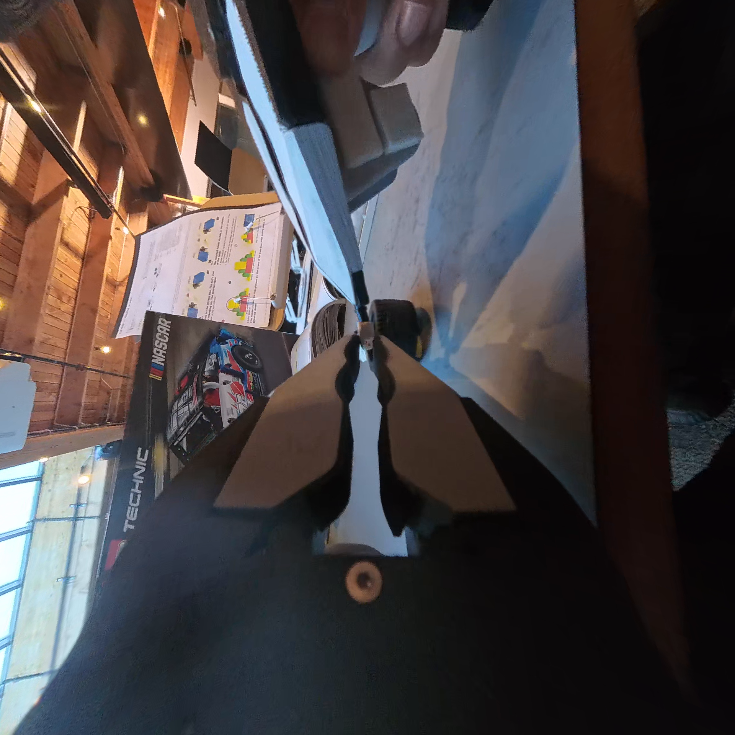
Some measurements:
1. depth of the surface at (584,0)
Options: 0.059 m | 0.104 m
0.104 m
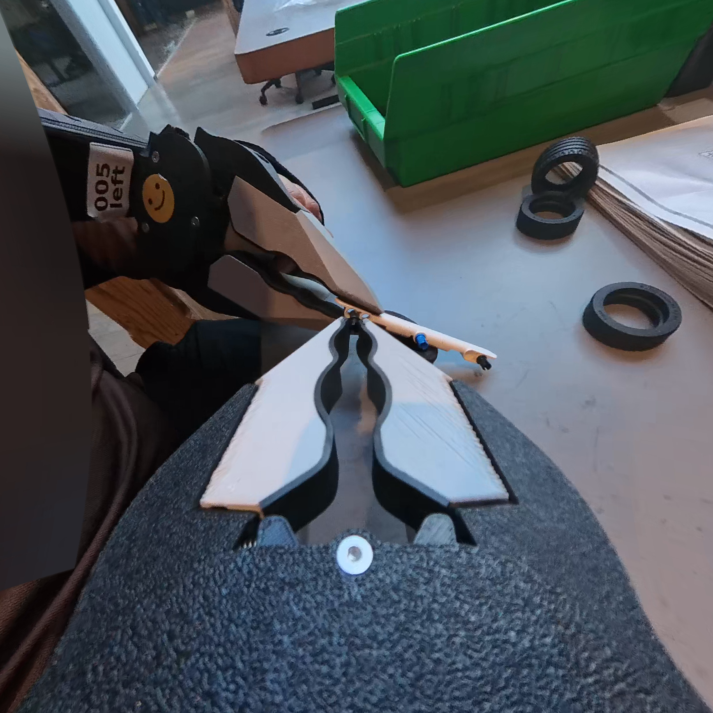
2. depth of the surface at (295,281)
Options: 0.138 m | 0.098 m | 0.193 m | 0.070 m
0.193 m
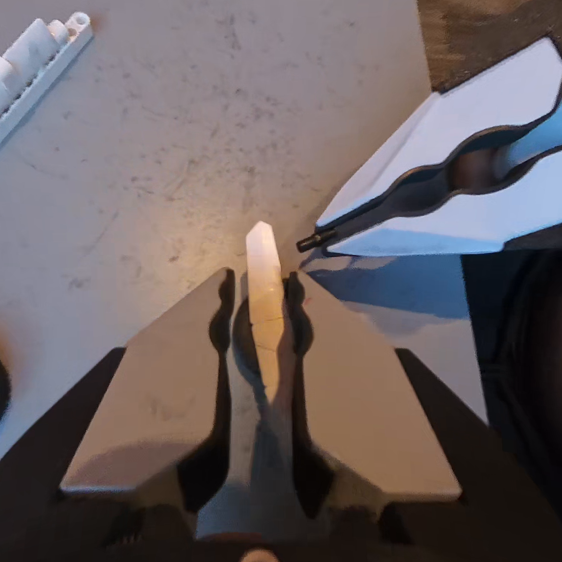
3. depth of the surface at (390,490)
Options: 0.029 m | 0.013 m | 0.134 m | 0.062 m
0.062 m
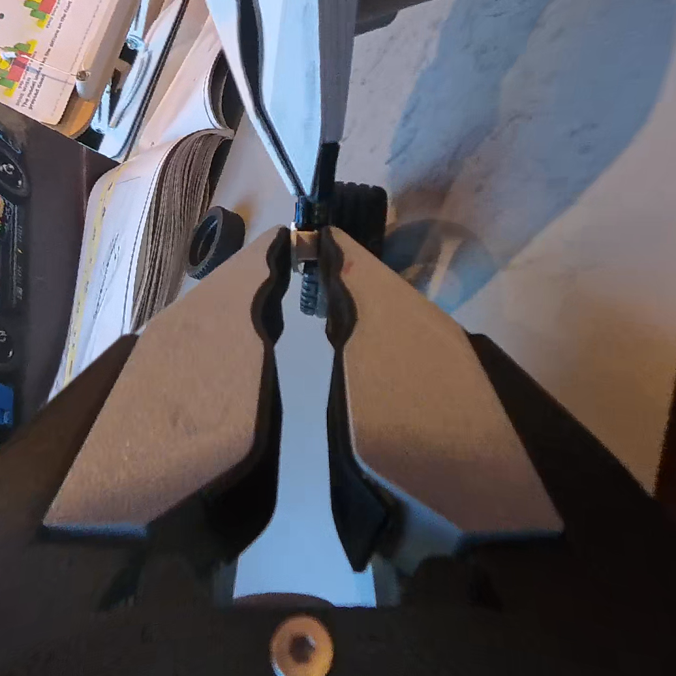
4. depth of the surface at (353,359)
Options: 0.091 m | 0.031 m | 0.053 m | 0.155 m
0.091 m
